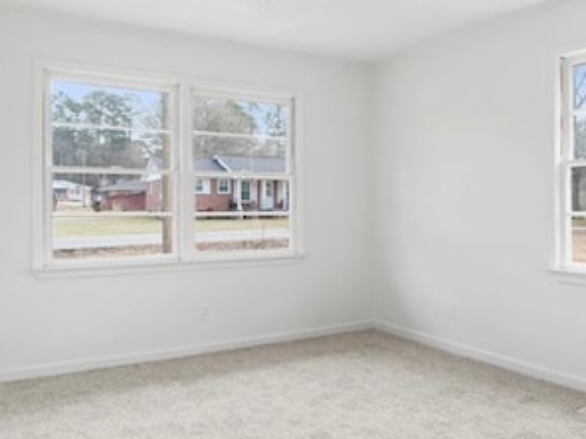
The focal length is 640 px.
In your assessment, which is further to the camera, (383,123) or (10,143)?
(383,123)

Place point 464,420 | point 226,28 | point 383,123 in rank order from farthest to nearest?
point 383,123, point 226,28, point 464,420

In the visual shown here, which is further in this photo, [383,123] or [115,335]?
[383,123]

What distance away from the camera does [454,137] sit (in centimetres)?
471

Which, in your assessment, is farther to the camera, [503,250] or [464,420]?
[503,250]

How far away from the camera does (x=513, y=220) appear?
13.7ft

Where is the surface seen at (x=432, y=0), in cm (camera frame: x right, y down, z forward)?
(89, -138, 394)

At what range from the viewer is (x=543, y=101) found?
12.9ft

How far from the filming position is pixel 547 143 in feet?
12.8

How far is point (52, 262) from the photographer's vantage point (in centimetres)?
455

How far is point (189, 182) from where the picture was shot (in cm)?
497

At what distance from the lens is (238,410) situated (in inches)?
143

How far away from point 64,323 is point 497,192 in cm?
311

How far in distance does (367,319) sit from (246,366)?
1.54 meters

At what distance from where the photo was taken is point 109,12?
4403 mm

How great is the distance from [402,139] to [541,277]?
5.97 ft

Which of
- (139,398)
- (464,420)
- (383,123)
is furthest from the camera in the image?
(383,123)

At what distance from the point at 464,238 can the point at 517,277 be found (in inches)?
23.2

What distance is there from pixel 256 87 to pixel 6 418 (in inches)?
115

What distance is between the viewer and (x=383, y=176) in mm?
5568

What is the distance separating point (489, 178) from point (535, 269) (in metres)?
0.74

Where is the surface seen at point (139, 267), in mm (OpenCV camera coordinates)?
(-1083, 350, 4780)

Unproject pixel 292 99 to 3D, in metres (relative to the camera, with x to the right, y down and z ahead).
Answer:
(0.01, -1.01, 5.42)
